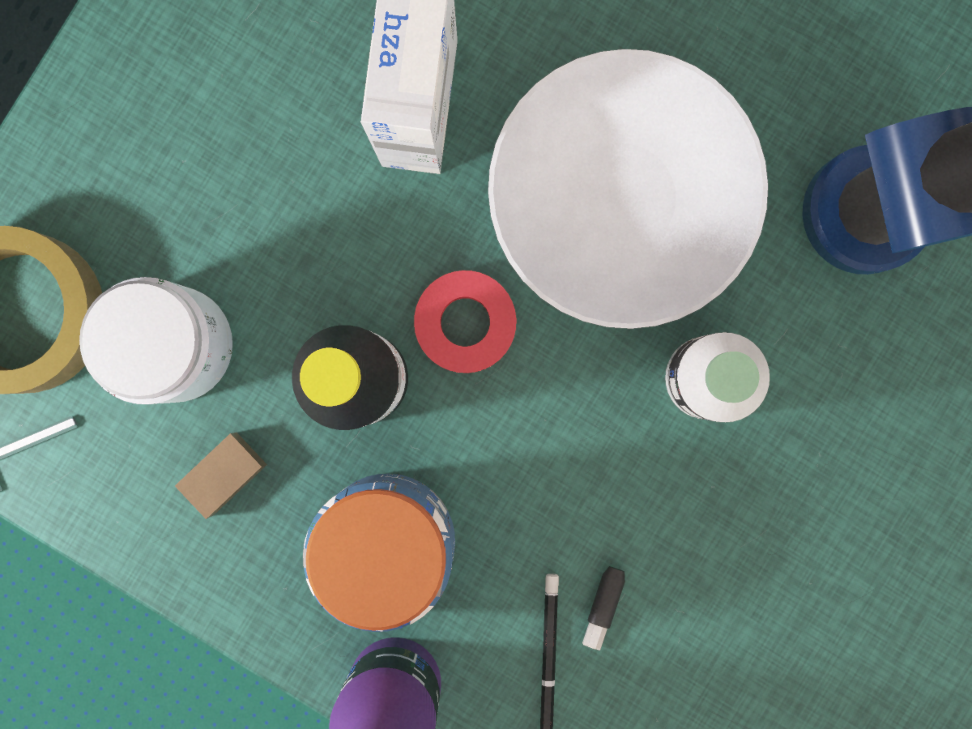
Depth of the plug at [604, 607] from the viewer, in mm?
approx. 1068mm
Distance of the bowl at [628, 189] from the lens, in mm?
approx. 1081mm
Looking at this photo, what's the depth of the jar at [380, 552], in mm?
approx. 960mm
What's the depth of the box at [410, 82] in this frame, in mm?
approx. 900mm
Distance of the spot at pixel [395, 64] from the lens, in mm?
approx. 900mm
